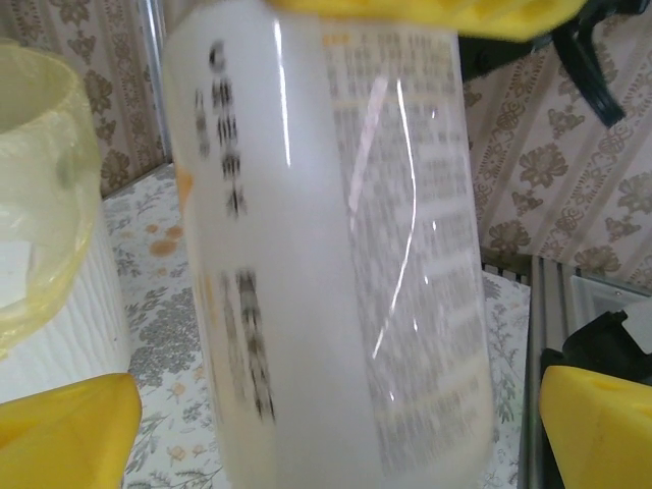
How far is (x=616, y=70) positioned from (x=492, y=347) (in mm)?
377

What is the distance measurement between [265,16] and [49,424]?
82 millimetres

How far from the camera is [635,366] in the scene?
0.33 metres

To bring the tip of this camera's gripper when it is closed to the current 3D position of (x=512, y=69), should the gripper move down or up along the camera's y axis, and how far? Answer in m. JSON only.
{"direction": "up", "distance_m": 0.268}

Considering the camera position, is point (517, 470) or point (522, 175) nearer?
point (517, 470)

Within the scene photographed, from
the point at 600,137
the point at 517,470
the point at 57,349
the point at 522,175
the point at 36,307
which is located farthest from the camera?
the point at 522,175

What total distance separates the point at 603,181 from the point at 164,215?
679 mm

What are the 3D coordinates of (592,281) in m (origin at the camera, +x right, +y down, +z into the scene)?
(0.425, 0.059, 0.635)

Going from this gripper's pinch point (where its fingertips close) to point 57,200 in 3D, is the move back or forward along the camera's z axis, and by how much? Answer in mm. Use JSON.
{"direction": "forward", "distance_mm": 146}

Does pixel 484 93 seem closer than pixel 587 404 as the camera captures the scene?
No

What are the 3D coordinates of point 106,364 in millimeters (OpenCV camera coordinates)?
(-213, 114, 376)

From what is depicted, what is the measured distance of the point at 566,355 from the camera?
39.2 centimetres

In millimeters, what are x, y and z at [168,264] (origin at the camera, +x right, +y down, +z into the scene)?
(-234, 28, 575)

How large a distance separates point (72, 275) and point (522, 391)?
0.48 m

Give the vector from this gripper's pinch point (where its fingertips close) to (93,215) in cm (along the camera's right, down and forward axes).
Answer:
(-17.9, -5.7, 20.1)

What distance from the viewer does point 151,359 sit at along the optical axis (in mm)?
452

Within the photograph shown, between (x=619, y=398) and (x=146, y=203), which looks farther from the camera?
(x=146, y=203)

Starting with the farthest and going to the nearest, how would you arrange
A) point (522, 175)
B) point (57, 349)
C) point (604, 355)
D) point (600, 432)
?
1. point (522, 175)
2. point (604, 355)
3. point (57, 349)
4. point (600, 432)

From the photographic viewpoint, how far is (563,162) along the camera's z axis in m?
0.57

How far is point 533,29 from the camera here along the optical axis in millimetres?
85

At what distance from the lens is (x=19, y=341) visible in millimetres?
269

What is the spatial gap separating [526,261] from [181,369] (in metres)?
0.57

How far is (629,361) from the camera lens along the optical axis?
330 mm

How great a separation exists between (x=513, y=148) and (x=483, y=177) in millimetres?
65

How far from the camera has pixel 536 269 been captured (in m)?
0.65

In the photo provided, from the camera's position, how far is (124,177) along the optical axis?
2.464 ft

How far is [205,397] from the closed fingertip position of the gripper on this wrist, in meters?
0.38
